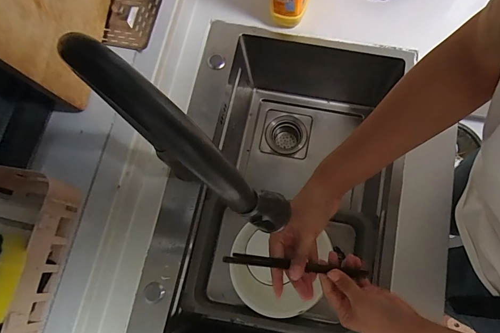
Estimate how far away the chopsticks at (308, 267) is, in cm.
44.5
